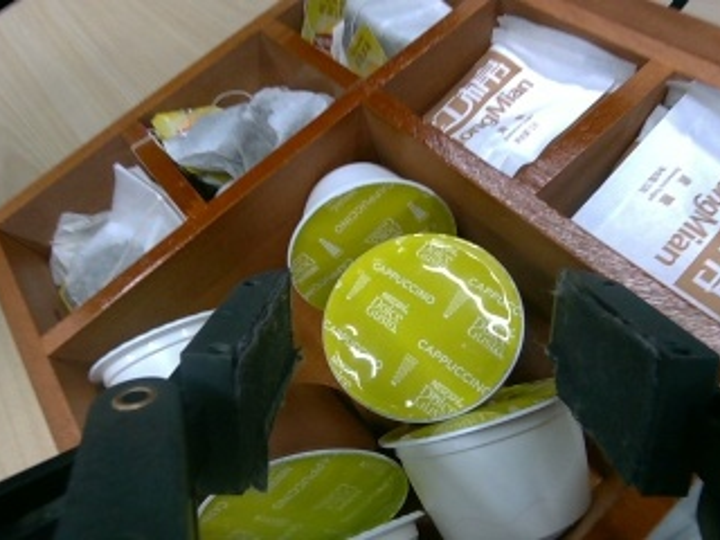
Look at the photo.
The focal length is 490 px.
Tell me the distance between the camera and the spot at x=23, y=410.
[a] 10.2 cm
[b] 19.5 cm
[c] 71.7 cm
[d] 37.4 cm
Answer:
[b] 19.5 cm
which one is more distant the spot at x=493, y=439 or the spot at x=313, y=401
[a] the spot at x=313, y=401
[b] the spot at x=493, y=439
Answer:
[a] the spot at x=313, y=401
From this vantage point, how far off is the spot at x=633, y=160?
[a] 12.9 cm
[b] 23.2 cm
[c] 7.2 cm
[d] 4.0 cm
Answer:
[a] 12.9 cm
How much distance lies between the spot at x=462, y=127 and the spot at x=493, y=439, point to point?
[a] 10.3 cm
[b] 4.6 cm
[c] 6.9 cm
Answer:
[a] 10.3 cm
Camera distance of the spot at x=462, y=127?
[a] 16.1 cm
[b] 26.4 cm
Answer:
[a] 16.1 cm
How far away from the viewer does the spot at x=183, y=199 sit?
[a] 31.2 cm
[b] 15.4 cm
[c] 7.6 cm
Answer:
[b] 15.4 cm
